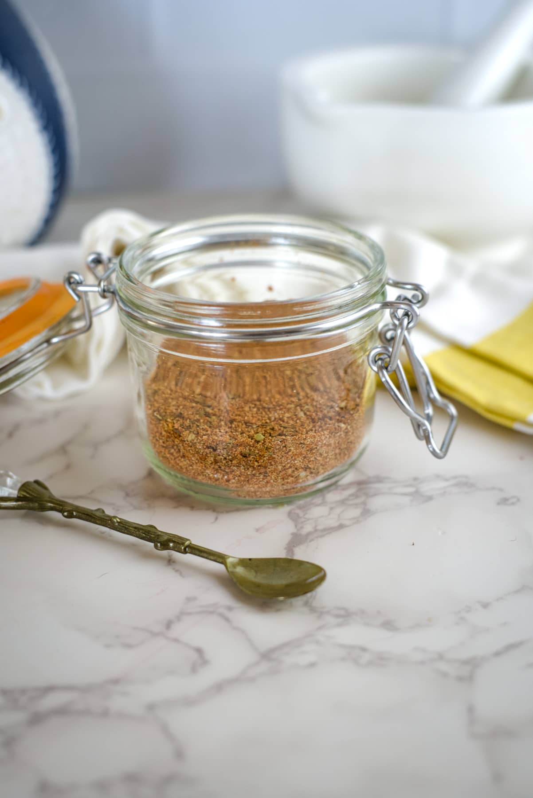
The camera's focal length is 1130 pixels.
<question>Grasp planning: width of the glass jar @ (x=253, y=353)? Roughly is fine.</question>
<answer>10 centimetres</answer>
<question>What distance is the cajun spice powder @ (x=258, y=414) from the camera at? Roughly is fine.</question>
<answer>37 centimetres</answer>
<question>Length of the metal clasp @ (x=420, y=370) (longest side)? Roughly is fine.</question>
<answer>6 centimetres</answer>
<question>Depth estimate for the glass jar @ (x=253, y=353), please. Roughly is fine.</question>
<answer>36 centimetres</answer>
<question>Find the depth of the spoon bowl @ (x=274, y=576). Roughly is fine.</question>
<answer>35 centimetres</answer>
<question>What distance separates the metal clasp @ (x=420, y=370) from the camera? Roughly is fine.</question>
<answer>40 centimetres</answer>
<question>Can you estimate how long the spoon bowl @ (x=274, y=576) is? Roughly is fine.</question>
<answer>3 centimetres</answer>
